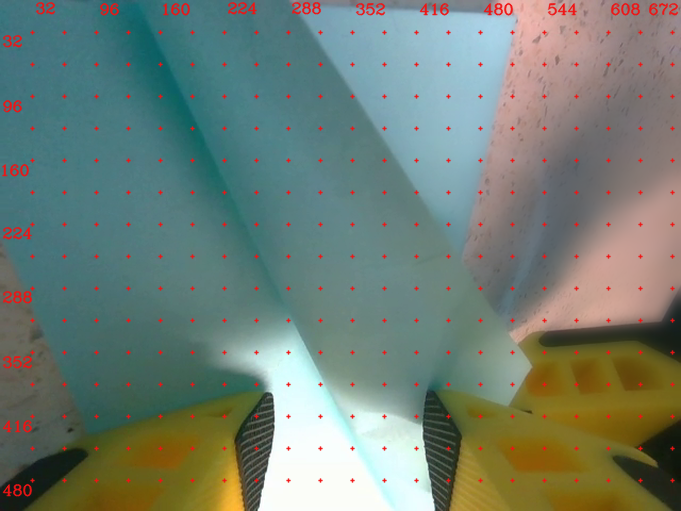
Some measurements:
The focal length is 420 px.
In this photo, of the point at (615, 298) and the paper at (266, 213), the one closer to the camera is the paper at (266, 213).
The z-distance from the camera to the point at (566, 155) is 13.9 cm.
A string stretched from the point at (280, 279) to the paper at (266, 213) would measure 1.4 cm.
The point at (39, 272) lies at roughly 5.4 cm from the camera.
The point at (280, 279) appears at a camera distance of 7.7 cm.
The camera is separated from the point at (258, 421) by 8.0 cm.
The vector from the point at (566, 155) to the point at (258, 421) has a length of 12.7 cm.
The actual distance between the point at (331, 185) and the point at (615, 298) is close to 27.9 cm.
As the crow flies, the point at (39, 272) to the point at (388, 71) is 6.5 cm.
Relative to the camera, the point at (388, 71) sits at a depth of 7.7 cm.
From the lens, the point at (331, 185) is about 7.0 cm away.
